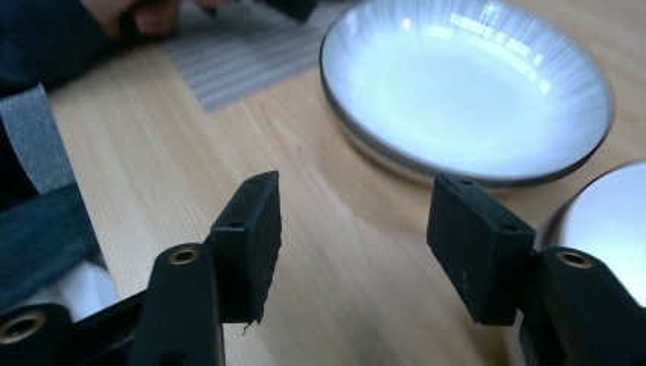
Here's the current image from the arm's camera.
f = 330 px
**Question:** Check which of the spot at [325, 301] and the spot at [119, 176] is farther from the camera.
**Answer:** The spot at [119, 176].

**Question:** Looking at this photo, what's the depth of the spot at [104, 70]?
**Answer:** 25.4 cm.

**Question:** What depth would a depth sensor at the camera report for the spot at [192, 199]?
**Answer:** 19.5 cm.

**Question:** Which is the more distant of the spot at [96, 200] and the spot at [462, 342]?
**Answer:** The spot at [96, 200].

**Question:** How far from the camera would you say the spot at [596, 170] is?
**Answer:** 21.7 cm.

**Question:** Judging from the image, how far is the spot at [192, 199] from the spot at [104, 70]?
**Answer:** 14.6 cm.

